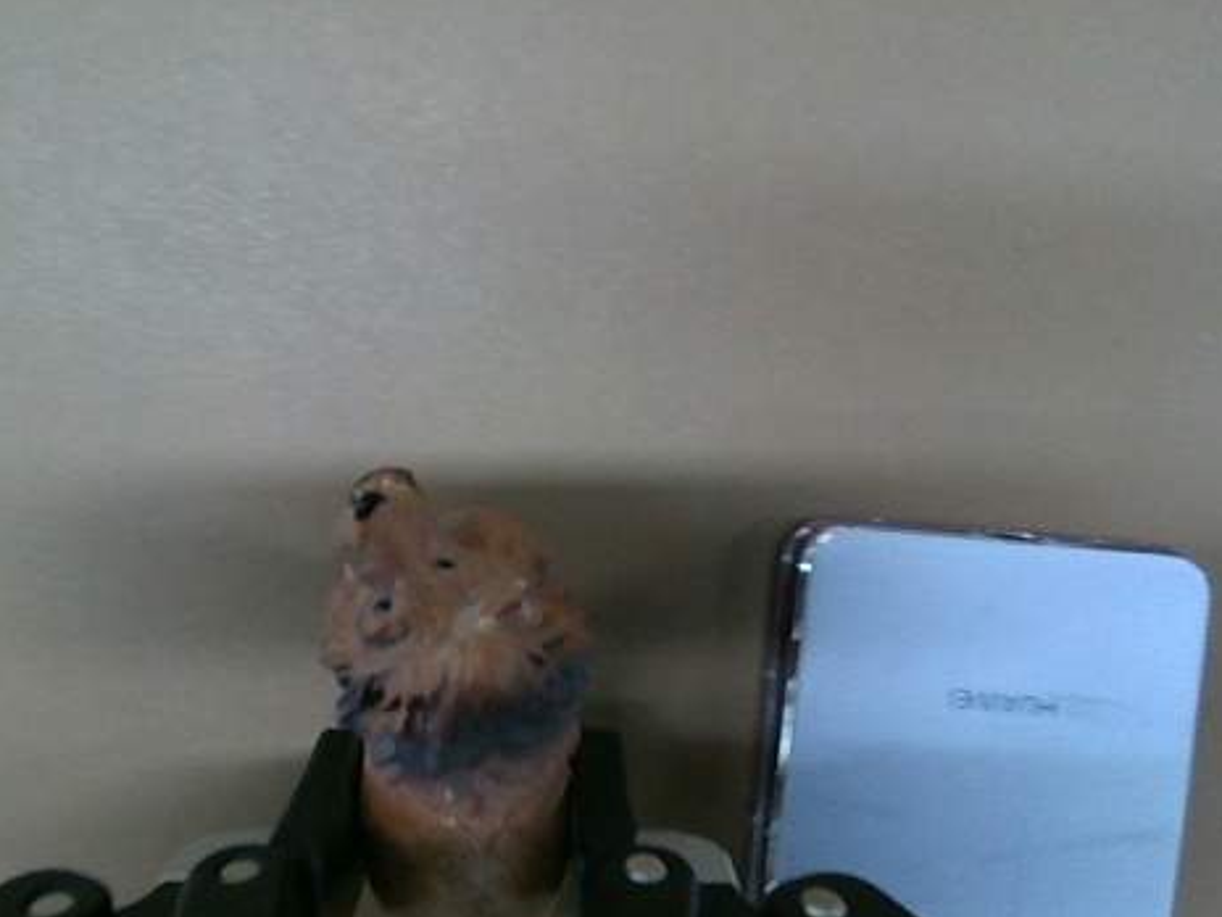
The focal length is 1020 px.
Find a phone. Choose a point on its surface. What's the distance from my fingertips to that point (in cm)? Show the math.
Where the fingertips would meet: pixel (465, 792), depth ≈ 16.4 cm
Phone: pixel (981, 712), depth ≈ 18.1 cm
Forward = object depth − fingertip depth = 18.1 − 16.4 = 1.7 cm
Right of the fingertips ≈ 9.1 cm
Down from the fingertips ≈ -0.8 cm
Distance = √(forward² + right² + down²) = √(1.7² + 9.1² + (-0.8)²) = 9.3 cm
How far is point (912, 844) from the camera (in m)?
0.18
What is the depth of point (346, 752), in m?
0.15
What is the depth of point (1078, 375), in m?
0.19
